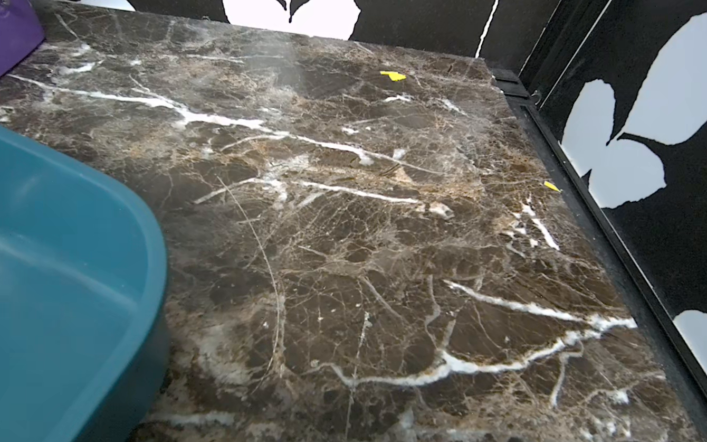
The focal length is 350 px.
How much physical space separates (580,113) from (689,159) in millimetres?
122

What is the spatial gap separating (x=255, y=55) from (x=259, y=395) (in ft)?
0.930

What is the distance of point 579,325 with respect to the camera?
0.212 m

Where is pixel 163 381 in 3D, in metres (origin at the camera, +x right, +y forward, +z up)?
(-0.081, 0.140, -0.064)

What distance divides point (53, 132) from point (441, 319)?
0.867 ft

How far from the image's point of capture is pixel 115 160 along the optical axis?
0.217m

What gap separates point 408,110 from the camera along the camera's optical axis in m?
0.322

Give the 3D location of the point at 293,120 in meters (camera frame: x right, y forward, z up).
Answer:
(-0.048, 0.280, 0.071)

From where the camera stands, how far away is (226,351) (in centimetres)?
15.7

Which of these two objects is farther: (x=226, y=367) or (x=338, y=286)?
(x=338, y=286)

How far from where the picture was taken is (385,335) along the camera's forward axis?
18.1 cm

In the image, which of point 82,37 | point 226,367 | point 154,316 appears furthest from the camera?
point 82,37

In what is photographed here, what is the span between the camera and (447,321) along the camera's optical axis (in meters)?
0.194

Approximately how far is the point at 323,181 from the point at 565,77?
34.1 cm

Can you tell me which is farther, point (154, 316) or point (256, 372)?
point (256, 372)

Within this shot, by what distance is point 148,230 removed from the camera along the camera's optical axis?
0.117 metres

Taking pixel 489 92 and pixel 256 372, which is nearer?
pixel 256 372

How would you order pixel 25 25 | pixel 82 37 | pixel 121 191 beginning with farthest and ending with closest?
pixel 82 37, pixel 25 25, pixel 121 191

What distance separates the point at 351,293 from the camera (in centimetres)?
19.2

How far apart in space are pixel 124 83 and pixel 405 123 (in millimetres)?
222

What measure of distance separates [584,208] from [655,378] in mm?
128

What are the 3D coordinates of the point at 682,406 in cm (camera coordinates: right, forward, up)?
(17.8, 20.0, -9.5)

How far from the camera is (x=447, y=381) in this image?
0.565 ft
